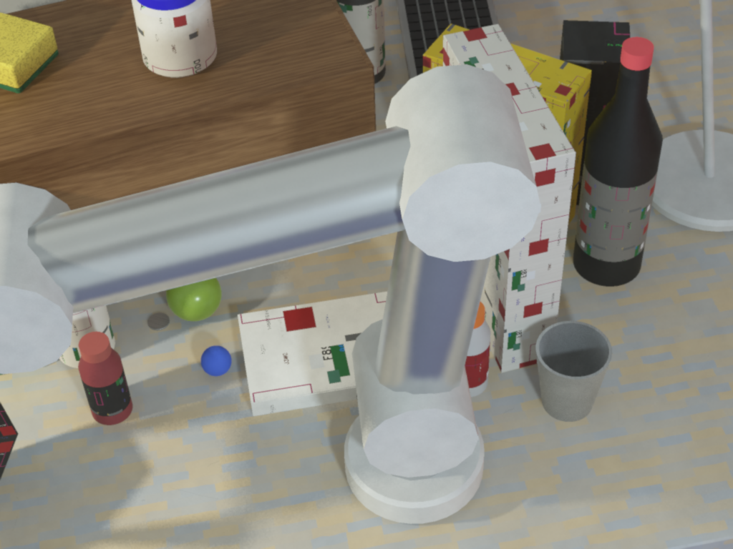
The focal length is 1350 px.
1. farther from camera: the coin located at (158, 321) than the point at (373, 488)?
yes
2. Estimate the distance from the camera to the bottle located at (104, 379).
Roughly 1.33 metres from the viewpoint.
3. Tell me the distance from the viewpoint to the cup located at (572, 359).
Approximately 1.38 metres.
